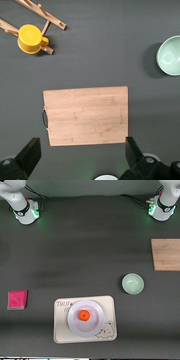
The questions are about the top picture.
[INFO] range to the cutting board seen at (x=86, y=115) from gripper tips: 42.4 cm
